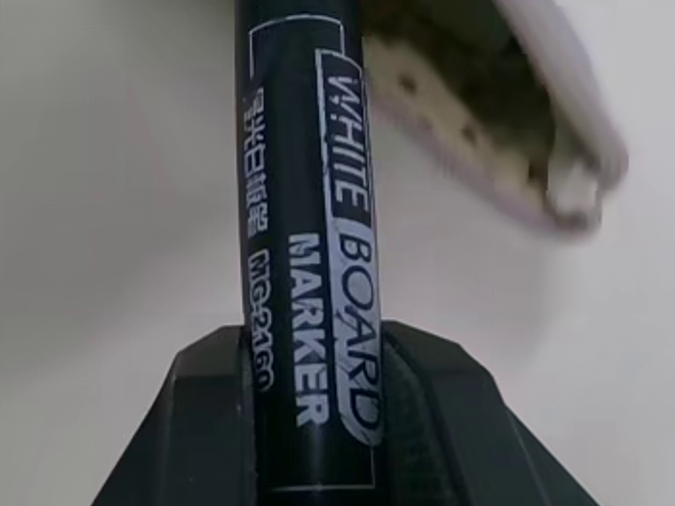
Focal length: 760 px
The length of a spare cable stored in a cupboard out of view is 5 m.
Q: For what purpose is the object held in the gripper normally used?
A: It is normally used for writing or drawing on a whiteboard.
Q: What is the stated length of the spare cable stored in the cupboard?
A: The stated length of the spare cable is 5 m.
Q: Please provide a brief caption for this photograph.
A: A black whiteboard marker is held between the dark jaws of a gripper.
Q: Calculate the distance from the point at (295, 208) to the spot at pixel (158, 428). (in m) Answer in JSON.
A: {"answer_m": 0.034}
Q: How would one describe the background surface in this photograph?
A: The background is a plain, pale surface that appears white or light grey.
